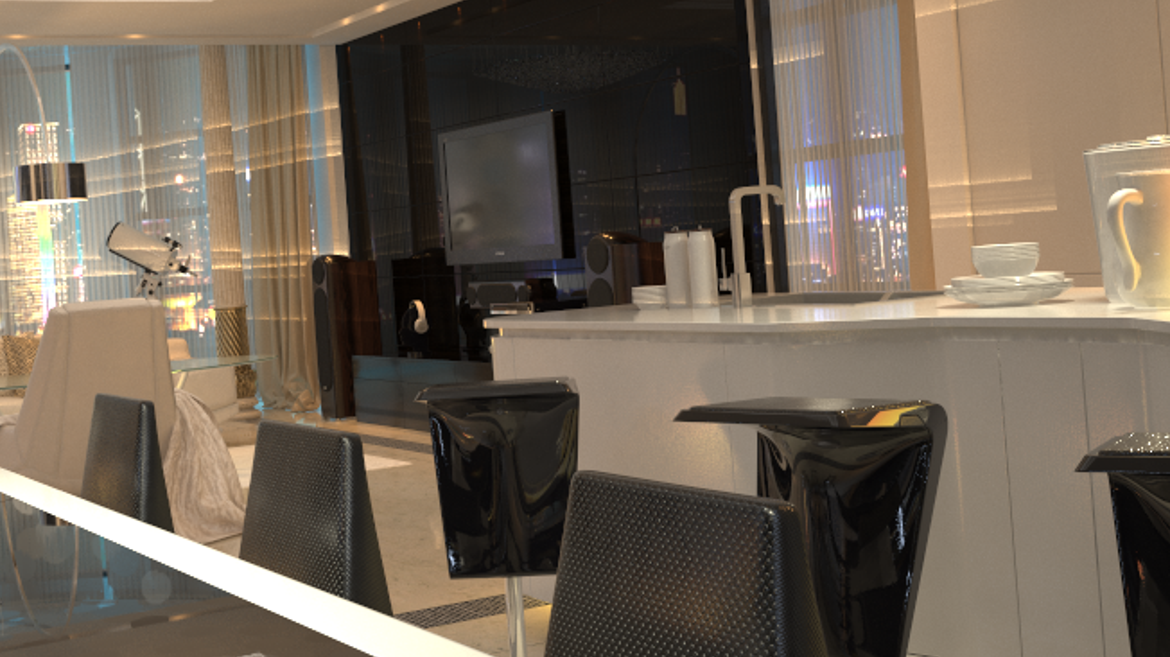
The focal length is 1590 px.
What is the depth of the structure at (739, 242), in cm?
416.2
